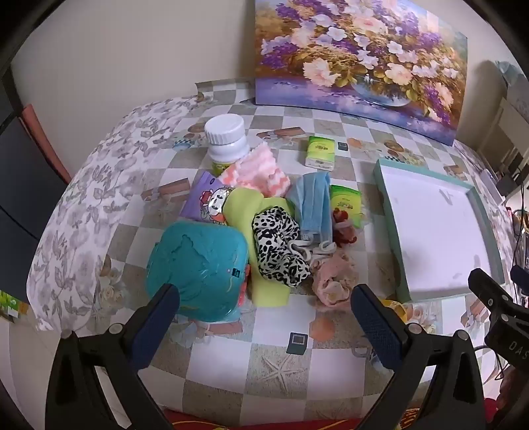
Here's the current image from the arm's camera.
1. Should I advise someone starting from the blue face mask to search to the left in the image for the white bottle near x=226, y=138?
yes
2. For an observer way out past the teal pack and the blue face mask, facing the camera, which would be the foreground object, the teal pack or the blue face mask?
the blue face mask
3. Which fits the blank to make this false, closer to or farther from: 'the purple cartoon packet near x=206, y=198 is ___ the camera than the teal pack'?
closer to
